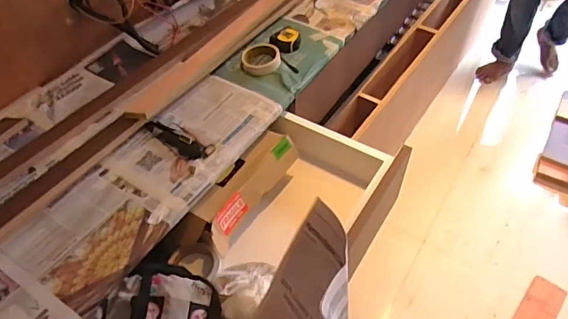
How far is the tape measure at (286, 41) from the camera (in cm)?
110.9
